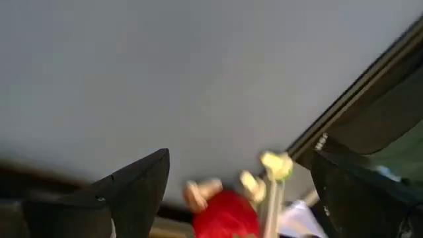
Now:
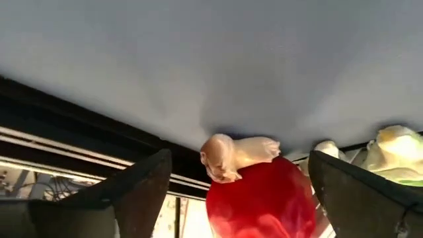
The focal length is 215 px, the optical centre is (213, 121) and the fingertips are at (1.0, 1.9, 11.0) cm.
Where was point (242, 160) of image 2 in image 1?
[205, 196]
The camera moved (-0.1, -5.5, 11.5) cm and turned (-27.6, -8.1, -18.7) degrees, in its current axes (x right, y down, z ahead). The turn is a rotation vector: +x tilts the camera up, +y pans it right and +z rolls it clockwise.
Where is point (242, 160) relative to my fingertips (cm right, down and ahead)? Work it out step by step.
Match in image 1: (205, 196)
Lens distortion: small
Without the rotation = (205, 196) rotated by (27.6, 8.1, 18.7) degrees = (229, 90)
Shift in y = 90 - 160 = -70 px
Pixels from centre = 90 - 121 = -31 px
Depth = (focal length · move down - pixels from centre · move ahead) / shift = (215 · (-5.5) - (-31) · 11.5) / (-70) = (-1182.5 - (-356.5)) / (-70) = -826 / (-70) = 11.8 cm
Right of the camera = (x - centre x) · depth / focal length = (242 - 213) · 11.8 / 215 = 1.6 cm
Down from the camera = (y - centre y) · depth / focal length = (160 - 121) · 11.8 / 215 = 2.1 cm
From the fingertips = (right, down, depth) - fingertips = (1.6, 2.1, 11.8) - (1.0, 1.9, 11.0) = (0.6, 0.2, 0.8) cm
Between the fingers? maybe
